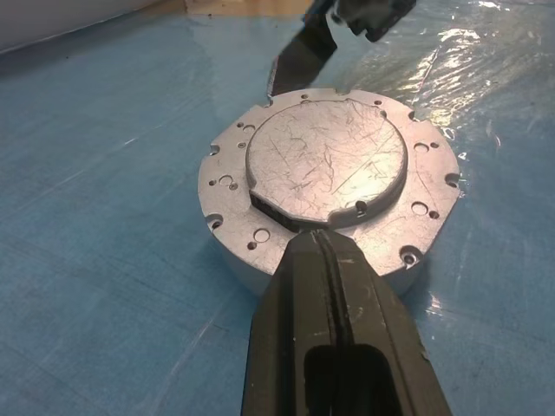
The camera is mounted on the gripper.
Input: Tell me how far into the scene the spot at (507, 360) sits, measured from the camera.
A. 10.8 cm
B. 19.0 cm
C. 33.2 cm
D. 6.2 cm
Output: A.
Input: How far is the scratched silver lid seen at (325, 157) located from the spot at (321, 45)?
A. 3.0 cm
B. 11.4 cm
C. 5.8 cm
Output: B.
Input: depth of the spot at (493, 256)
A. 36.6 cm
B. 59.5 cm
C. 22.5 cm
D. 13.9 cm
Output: D.
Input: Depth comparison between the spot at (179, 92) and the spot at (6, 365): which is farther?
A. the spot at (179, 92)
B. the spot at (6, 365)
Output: A.
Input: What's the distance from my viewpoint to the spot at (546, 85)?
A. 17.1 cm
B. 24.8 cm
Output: B.
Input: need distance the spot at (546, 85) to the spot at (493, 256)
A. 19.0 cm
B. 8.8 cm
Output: A.
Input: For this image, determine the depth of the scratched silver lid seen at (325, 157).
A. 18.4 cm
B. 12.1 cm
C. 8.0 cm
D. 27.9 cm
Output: B.
